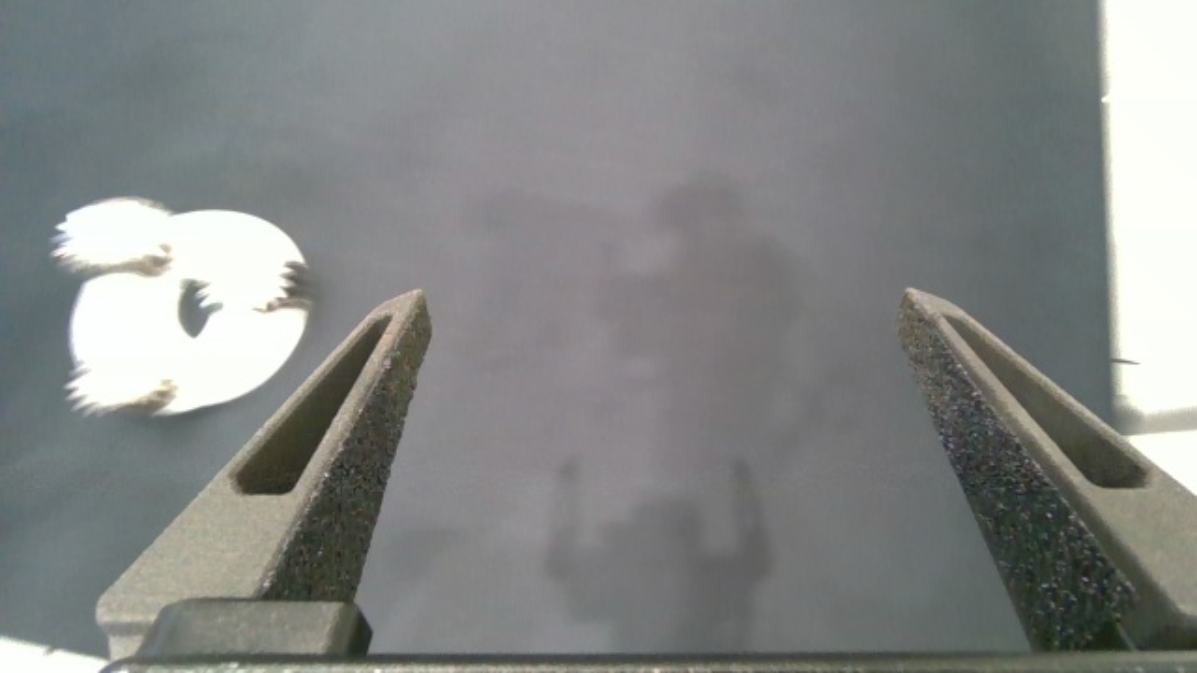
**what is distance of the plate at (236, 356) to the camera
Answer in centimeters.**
The estimated depth of the plate at (236, 356) from the camera is 40.2 cm.

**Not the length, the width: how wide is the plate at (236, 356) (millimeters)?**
The plate at (236, 356) measures 166 mm across.

